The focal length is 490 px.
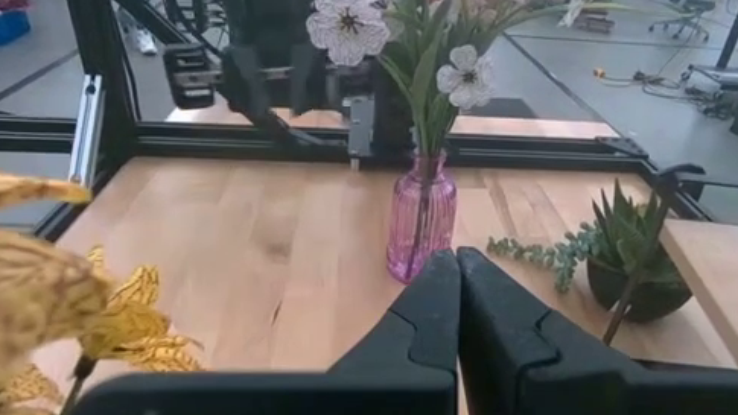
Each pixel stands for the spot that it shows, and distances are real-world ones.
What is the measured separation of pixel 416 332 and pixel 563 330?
21mm

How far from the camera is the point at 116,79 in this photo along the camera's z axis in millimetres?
618

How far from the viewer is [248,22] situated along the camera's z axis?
1.432ft

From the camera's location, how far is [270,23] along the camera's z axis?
43.6cm

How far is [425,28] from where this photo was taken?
0.347 meters

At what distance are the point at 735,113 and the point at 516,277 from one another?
3.376m

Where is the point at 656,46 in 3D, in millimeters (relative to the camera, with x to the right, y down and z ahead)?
(2604, -1460, 4207)

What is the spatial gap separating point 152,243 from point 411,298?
1.609ft

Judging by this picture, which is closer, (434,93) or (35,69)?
(434,93)

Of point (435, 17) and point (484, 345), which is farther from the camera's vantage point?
point (435, 17)

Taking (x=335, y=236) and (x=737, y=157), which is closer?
(x=335, y=236)

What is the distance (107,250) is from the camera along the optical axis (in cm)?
50.5

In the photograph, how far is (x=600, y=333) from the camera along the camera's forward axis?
427 mm

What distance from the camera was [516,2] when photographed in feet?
1.069

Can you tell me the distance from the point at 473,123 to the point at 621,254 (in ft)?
1.428

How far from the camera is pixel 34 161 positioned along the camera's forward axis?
676 millimetres

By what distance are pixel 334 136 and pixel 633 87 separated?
3646 millimetres

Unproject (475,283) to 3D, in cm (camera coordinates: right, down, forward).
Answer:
(1.9, 1.3, 8.5)

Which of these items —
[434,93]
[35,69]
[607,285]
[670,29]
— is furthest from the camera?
[670,29]

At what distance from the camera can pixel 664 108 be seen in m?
3.243

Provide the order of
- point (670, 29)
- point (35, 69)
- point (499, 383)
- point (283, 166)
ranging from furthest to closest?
point (670, 29), point (35, 69), point (283, 166), point (499, 383)

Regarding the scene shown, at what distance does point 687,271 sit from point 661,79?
4.115 m

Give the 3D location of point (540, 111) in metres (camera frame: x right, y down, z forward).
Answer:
(1.112, -0.620, 3.094)
